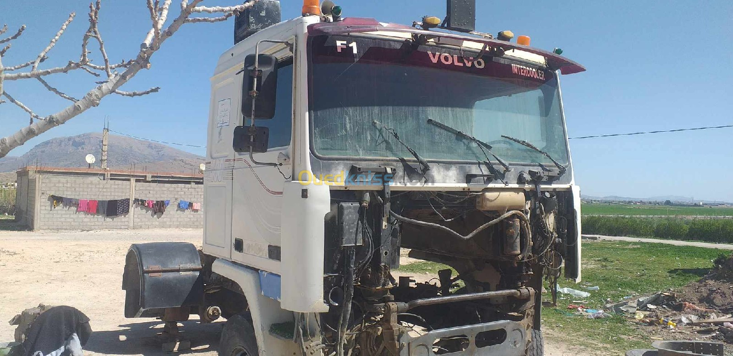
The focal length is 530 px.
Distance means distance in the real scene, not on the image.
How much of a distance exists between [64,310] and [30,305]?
4483 millimetres

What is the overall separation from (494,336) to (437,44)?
229cm

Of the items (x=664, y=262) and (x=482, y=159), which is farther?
(x=664, y=262)

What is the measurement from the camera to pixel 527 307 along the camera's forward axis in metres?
4.19

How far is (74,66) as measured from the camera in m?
6.14

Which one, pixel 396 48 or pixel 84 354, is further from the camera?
pixel 84 354

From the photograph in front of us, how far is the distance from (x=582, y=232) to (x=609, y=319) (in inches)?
1213

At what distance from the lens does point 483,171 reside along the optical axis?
12.7ft

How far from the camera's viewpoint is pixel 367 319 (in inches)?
139

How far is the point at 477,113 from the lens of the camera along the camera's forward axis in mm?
4016

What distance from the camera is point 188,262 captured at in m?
5.12

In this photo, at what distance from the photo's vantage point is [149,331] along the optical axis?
283 inches

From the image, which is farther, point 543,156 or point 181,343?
point 181,343

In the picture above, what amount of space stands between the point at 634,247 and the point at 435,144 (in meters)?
24.0

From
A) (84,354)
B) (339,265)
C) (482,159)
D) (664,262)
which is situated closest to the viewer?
(339,265)

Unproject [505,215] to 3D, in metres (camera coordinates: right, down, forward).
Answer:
(1.01, 0.28, 3.85)

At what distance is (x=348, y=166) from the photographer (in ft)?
11.0

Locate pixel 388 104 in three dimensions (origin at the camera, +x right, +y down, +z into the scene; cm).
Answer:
(15, -51, 361)

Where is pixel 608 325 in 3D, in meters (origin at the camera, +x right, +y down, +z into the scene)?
(3.92, 2.40, 8.55)

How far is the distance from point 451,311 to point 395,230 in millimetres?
1605

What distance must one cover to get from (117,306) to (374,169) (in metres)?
7.25

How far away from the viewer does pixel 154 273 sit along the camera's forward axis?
5000mm

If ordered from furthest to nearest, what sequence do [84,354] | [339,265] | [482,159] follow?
[84,354] > [482,159] > [339,265]
